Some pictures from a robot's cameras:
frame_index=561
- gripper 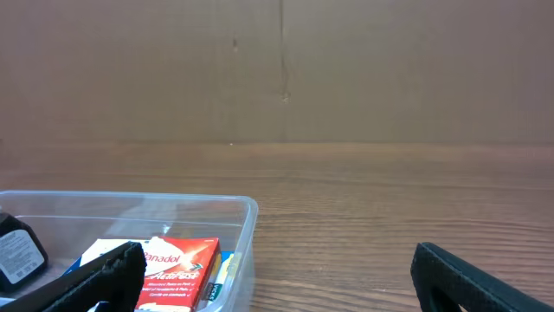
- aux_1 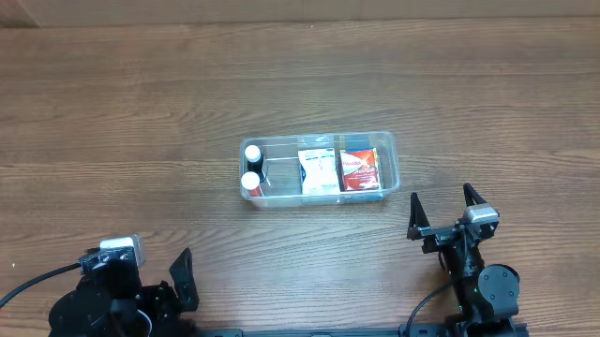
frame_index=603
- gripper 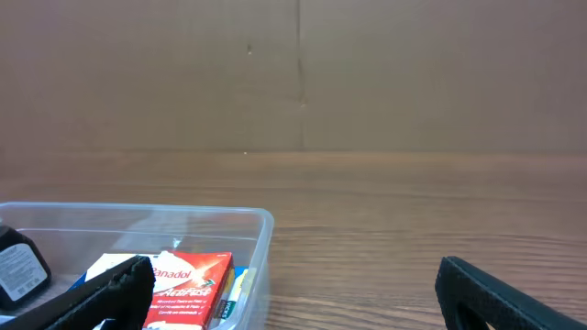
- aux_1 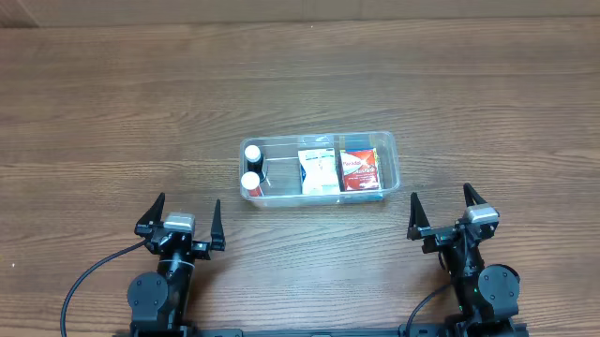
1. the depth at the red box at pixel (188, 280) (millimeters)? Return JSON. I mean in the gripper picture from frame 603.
{"value_mm": 246}
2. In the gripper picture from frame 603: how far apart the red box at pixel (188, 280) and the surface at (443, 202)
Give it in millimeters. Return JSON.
{"value_mm": 368}
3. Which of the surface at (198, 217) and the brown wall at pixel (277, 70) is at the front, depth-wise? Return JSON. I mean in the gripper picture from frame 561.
{"value": "surface at (198, 217)"}
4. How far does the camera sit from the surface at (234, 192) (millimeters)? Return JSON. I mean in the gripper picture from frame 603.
{"value_mm": 511}
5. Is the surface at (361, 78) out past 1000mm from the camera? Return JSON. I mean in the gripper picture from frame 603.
{"value": false}
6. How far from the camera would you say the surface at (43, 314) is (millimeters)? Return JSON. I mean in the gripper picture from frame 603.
{"value_mm": 60}
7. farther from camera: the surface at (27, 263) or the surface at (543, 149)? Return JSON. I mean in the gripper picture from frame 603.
{"value": "surface at (543, 149)"}
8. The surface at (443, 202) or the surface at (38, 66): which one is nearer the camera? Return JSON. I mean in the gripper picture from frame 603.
{"value": "surface at (443, 202)"}
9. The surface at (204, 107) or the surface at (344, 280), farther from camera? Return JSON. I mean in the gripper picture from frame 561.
{"value": "surface at (204, 107)"}
